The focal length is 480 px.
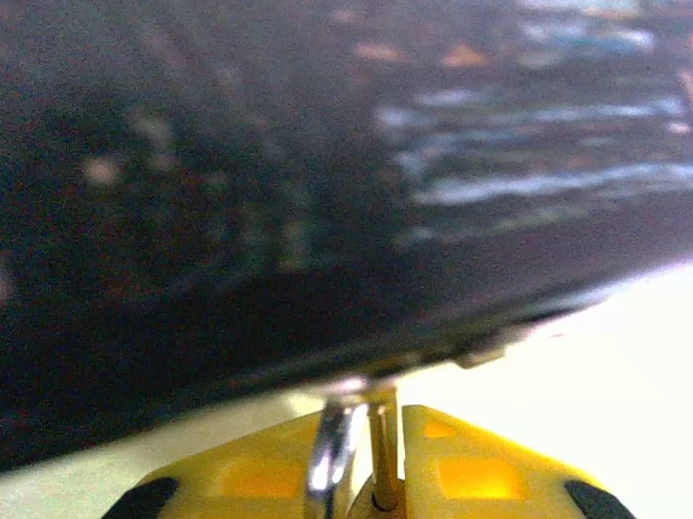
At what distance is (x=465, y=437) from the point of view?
3.00 inches

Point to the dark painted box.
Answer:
[279, 170]

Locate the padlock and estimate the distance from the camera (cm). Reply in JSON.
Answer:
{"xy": [328, 456], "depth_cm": 7.5}

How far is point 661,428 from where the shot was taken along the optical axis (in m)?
0.139

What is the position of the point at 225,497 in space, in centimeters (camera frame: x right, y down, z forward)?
(-1.5, 3.1, 6.1)

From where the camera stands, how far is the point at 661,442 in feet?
0.451

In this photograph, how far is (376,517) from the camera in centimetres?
8.5

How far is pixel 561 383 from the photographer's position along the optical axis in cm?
12.7

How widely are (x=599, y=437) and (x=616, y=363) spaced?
2.3 cm

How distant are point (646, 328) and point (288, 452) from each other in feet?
0.411

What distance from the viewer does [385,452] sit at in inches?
3.43

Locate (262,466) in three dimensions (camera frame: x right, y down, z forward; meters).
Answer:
(-0.013, 0.031, 0.072)

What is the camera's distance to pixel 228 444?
7.5 centimetres

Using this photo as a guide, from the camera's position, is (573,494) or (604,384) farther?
(604,384)

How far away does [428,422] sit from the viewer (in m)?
0.082

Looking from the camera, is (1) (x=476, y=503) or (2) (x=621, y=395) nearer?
(1) (x=476, y=503)

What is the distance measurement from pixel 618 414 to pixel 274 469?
0.110 metres

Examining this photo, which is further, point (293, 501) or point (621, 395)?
point (621, 395)

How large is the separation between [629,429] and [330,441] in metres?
0.104
